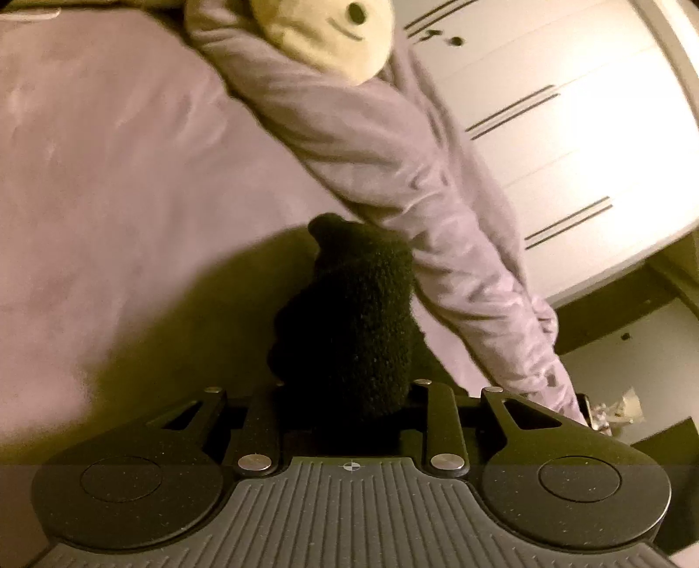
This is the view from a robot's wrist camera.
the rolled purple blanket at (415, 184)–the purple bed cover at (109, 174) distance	0.396 meters
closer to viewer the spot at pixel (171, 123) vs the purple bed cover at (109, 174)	The purple bed cover at (109, 174)
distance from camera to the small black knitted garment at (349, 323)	0.084 meters
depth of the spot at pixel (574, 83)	1.364 meters
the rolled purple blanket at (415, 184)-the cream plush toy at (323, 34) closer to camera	The cream plush toy
